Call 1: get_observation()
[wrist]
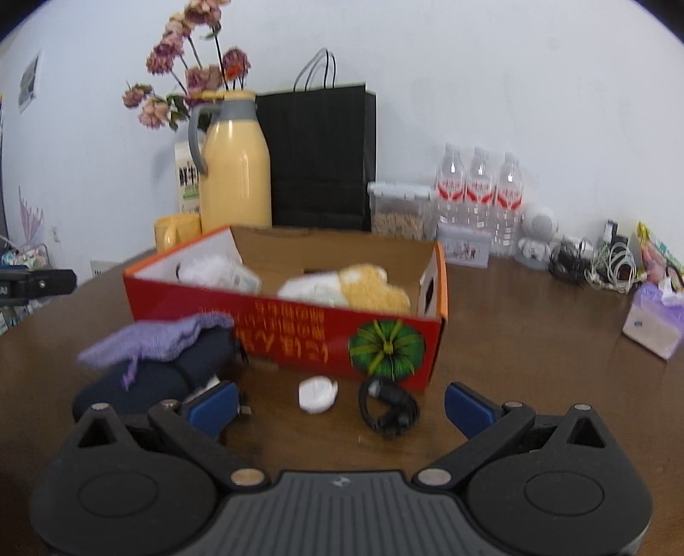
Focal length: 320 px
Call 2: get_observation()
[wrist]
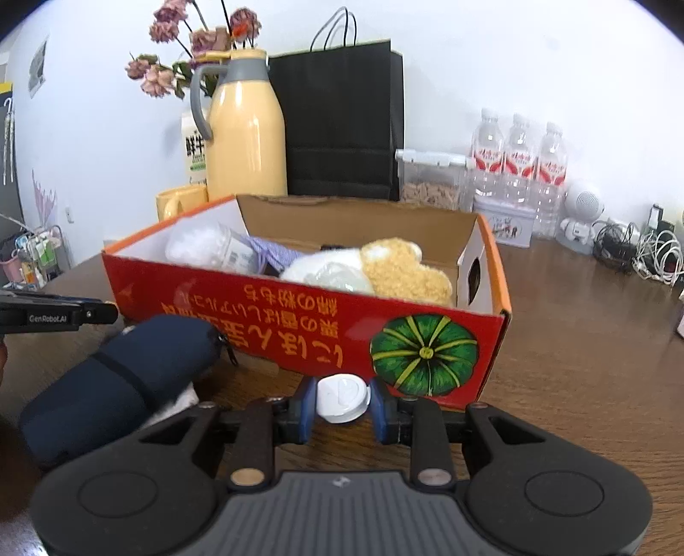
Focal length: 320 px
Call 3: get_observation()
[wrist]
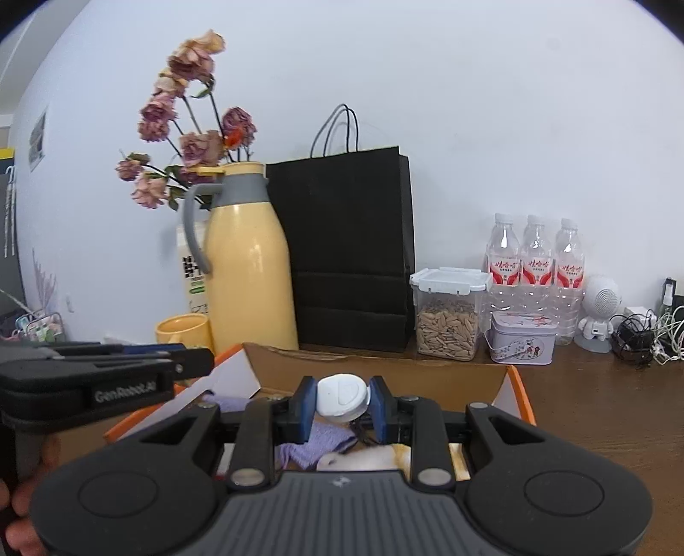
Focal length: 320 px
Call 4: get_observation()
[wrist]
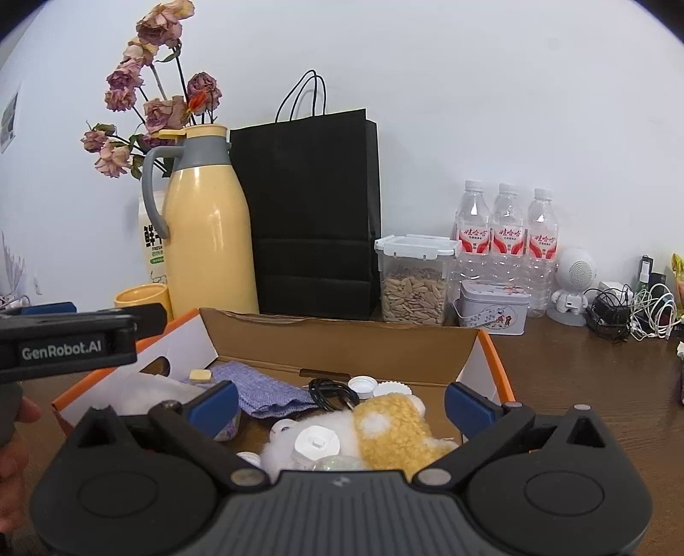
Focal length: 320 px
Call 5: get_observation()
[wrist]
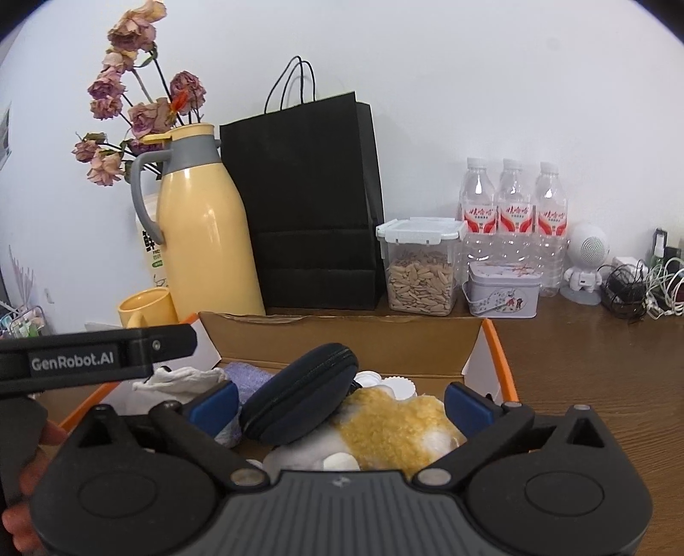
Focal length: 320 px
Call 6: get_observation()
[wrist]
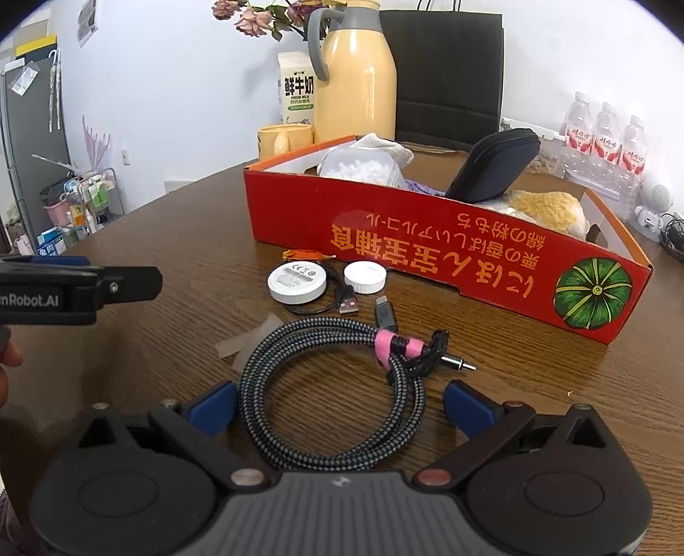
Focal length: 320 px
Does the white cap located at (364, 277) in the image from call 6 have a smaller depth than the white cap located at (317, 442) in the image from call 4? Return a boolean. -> false
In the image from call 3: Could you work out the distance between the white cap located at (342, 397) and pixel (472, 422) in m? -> 0.055 m
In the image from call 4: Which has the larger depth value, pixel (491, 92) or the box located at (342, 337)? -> pixel (491, 92)
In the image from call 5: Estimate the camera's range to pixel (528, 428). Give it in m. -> 0.076 m
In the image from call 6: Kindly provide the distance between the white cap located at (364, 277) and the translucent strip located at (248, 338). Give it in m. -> 0.091 m
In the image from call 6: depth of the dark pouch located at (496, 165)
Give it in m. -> 0.201 m
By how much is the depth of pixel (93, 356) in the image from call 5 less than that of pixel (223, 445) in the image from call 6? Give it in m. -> 0.030 m
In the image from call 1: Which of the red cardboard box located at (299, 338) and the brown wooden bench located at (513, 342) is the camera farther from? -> the brown wooden bench
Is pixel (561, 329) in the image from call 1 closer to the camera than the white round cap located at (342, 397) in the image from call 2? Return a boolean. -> false
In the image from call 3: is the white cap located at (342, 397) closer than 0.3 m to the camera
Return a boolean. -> true
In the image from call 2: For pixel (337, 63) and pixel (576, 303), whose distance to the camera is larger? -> pixel (337, 63)
